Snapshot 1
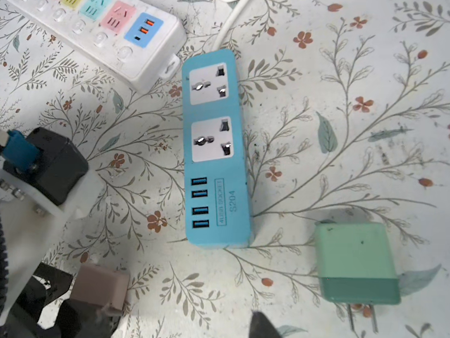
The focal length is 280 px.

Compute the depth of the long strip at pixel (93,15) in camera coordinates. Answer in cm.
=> The camera sees the long strip at pixel (93,15) at a depth of 29.9cm.
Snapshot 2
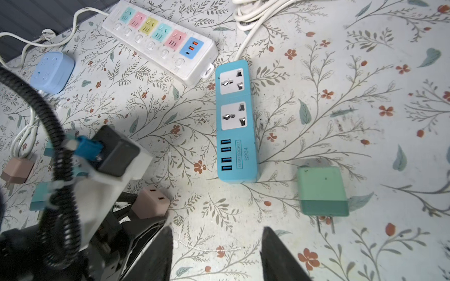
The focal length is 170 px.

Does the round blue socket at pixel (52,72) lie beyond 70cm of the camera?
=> no
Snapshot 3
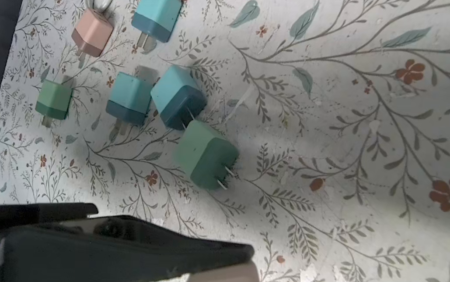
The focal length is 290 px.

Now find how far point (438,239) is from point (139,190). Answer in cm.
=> The straight-line distance between point (139,190) and point (438,239) is 27.2cm.
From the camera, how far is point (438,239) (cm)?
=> In this image, the depth of point (438,239) is roughly 16.6cm.
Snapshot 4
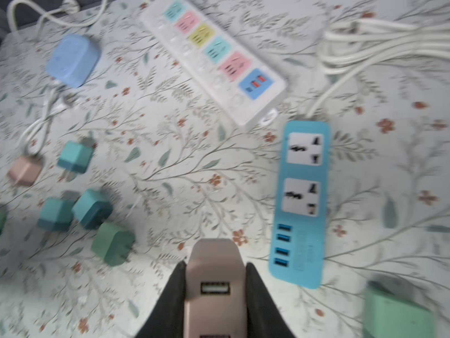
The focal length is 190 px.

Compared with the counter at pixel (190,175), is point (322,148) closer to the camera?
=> yes
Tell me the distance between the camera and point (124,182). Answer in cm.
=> From the viewpoint of this photo, point (124,182) is 29.7cm away.
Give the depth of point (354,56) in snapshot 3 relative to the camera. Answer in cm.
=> From the lens, point (354,56) in snapshot 3 is about 21.0cm away.
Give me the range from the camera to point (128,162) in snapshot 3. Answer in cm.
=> Point (128,162) in snapshot 3 sits 34.6cm from the camera.
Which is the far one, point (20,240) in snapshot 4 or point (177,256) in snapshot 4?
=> Looking at point (20,240) in snapshot 4 and point (177,256) in snapshot 4, the one further back is point (20,240) in snapshot 4.
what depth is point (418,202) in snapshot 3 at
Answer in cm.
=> From the lens, point (418,202) in snapshot 3 is about 17.4cm away.
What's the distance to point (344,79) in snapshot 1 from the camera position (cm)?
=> Point (344,79) in snapshot 1 sits 25.6cm from the camera.
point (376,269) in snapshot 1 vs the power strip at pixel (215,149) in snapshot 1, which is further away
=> In terms of distance to the camera, between point (376,269) in snapshot 1 and the power strip at pixel (215,149) in snapshot 1 the larger belongs to the power strip at pixel (215,149) in snapshot 1.
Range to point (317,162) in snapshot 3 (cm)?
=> Point (317,162) in snapshot 3 appears at a camera distance of 21.6cm.
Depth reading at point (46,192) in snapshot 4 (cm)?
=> The image puts point (46,192) in snapshot 4 at a depth of 33.6cm.
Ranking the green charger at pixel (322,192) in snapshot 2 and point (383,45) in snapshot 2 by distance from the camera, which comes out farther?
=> Comparing the green charger at pixel (322,192) in snapshot 2 with point (383,45) in snapshot 2, the object at greater depth is point (383,45) in snapshot 2.
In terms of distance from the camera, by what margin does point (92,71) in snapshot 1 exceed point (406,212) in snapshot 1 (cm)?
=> The difference in camera distance, point (92,71) in snapshot 1 minus point (406,212) in snapshot 1, is 9.7cm.
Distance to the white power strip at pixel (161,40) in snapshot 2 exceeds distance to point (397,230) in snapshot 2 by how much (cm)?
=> The white power strip at pixel (161,40) in snapshot 2 sits deeper in the scene than point (397,230) in snapshot 2, by 12.8cm.
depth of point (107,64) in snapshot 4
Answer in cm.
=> From where the picture was taken, point (107,64) in snapshot 4 is about 37.5cm away.
